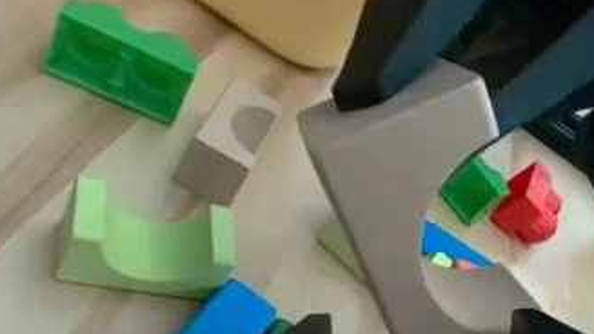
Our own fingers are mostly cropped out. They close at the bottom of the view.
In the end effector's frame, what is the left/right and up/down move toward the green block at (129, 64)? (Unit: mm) left 118 and up 33
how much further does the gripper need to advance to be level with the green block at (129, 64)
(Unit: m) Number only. 0.188
